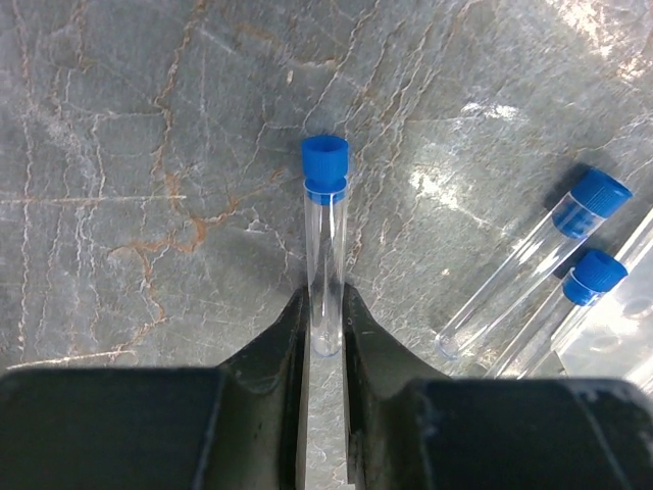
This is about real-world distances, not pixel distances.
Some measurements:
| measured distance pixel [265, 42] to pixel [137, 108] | 42 mm |
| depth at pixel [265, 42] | 101 mm |
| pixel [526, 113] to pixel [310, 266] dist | 82 mm |
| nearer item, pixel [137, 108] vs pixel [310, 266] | Pixel [137, 108] |
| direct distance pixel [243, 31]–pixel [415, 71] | 45 mm |
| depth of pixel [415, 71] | 103 mm |
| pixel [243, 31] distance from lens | 100 mm |
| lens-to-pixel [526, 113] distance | 108 mm |
